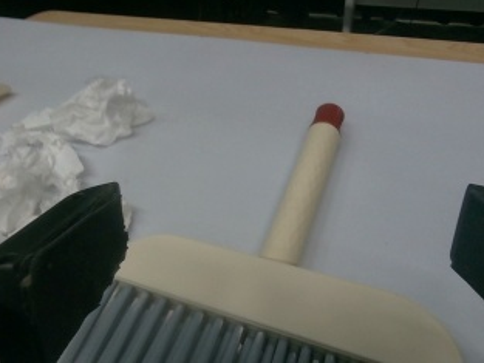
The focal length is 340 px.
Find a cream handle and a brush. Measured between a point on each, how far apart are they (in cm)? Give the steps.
Cream handle: at (297, 206), depth ≈ 19.7 cm
Brush: at (204, 303), depth ≈ 15.0 cm
Difference across the image ≈ 6.2 cm
Depth difference = 19.7 − 15.0 = 4.7 cm
Straight-line distance = √(difference across the image² + depth difference²) = √(6.2² + 4.7²) = 7.8 cm
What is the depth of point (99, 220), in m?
0.07
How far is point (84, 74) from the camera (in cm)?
36.5
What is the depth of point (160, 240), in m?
0.18
